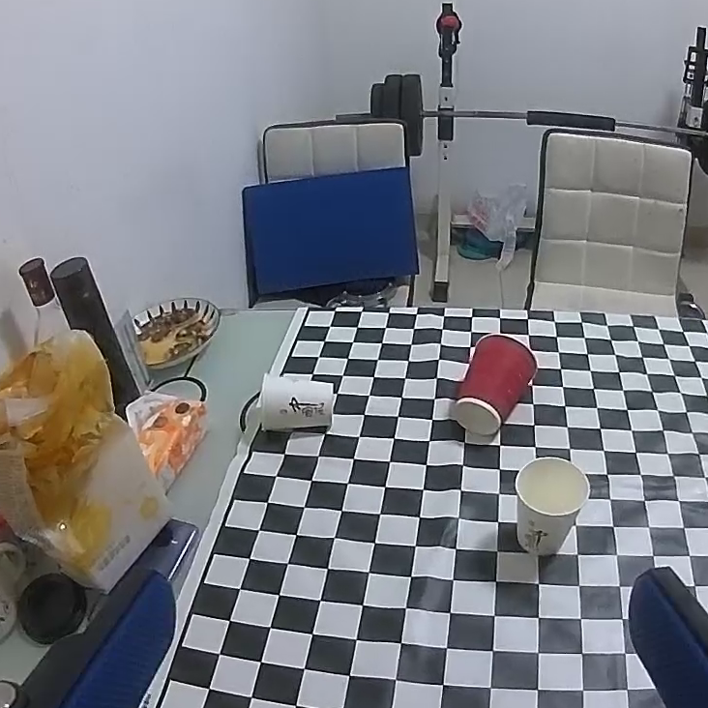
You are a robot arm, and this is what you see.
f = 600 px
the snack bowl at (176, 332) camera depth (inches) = 36.1
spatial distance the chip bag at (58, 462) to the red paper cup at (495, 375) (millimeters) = 502
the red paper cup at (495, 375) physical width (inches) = 3.0
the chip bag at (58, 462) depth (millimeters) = 487
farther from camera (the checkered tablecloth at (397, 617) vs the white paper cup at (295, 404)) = white paper cup
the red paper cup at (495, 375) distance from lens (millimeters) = 723
